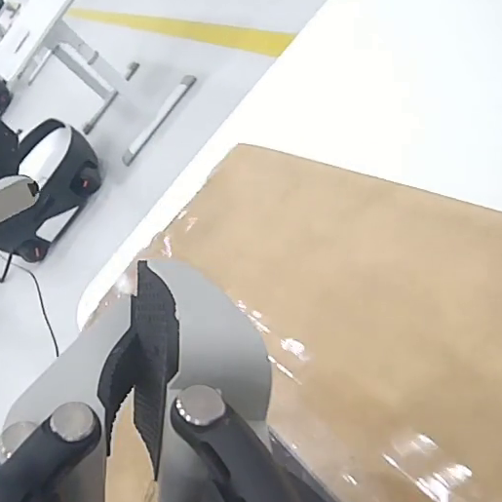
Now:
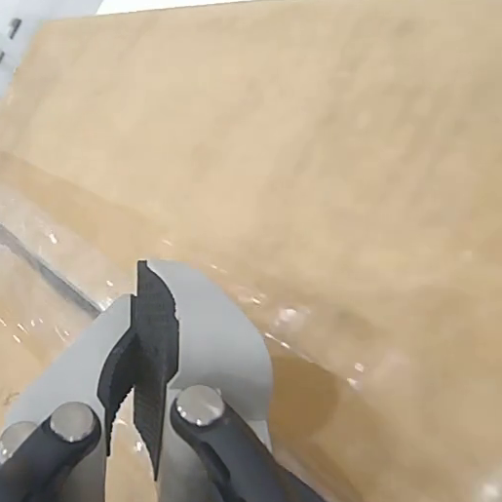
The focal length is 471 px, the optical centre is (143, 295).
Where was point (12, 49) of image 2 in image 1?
[126, 89]
